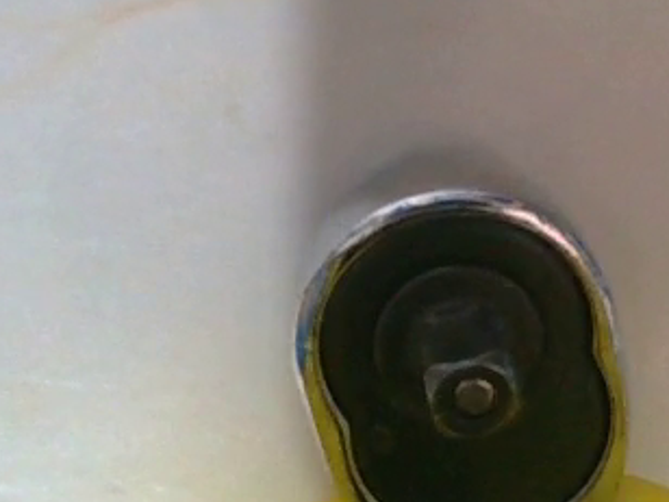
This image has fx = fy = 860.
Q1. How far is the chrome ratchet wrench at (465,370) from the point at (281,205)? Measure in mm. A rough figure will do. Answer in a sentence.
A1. It's about 22 mm.

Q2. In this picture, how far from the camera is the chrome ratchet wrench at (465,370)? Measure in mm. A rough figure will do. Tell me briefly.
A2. Depth: 76 mm.

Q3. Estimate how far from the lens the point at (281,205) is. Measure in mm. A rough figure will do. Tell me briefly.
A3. Around 78 mm.

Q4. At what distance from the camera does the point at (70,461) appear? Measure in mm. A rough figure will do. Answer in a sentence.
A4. The camera is 87 mm from the point at (70,461).

